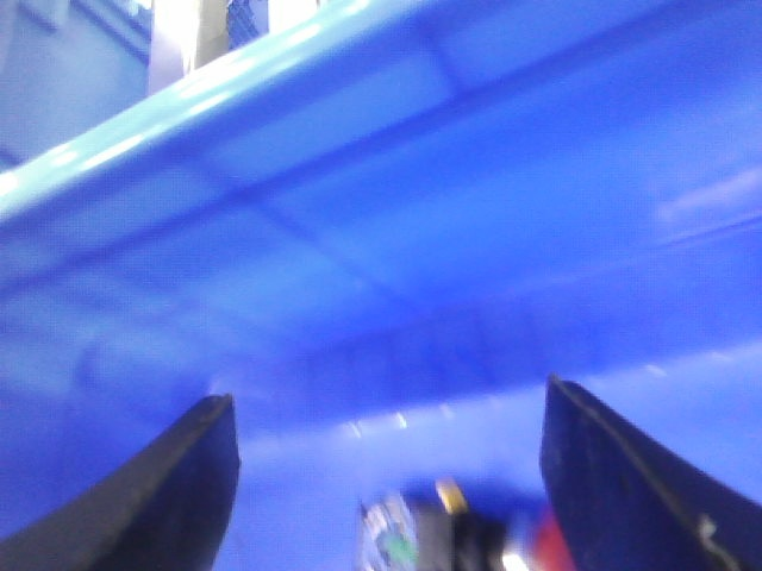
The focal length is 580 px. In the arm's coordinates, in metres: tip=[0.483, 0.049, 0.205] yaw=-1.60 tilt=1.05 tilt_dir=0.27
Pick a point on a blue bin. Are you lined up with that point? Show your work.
Blue bin: at (408, 208)
Spot straight below the gripper: (554, 540)
Offset right in the image ≈ -0.008 m
Offset up in the image ≈ 0.087 m
Image right, in the arm's axes = (cos(yaw), sin(yaw)) = (cos(-1.60), sin(-1.60)) = (-0.029, -1.000)
Image up, in the arm's axes = (-sin(yaw), cos(yaw)) = (1.000, -0.029)
Move = offset right × image right + offset up × image up = -0.008 × (-0.029, -1.000) + 0.087 × (1.000, -0.029) = (0.087, 0.005) m
Goal = tip + move = (0.483, 0.049) + (0.087, 0.005) = (0.570, 0.054) m
Distance to move = √(0.087² + 0.005²) = 0.087 m
Lined up (within 0.02 m)? 0.087 ≥ 0.02, so no
